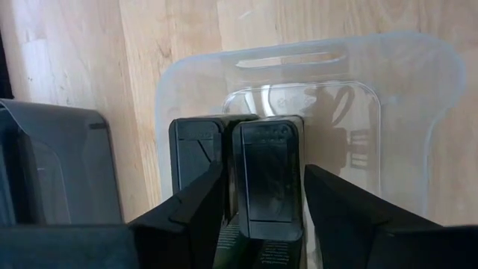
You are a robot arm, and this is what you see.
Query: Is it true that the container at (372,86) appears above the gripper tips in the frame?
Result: yes
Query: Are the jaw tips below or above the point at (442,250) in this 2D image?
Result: above
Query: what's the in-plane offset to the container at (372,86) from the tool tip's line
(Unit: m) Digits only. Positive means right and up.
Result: +0.083, +0.031
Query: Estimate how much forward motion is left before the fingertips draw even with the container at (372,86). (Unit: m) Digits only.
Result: 0.077
